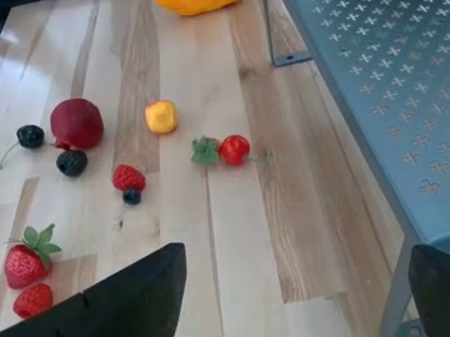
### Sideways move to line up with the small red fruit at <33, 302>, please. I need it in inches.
left 6.8 in

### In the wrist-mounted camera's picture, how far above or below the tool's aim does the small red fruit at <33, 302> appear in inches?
down 4.6 in

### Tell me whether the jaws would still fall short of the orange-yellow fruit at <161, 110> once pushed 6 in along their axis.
yes

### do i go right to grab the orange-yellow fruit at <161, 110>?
no

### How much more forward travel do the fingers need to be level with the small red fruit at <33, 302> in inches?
5.6 in

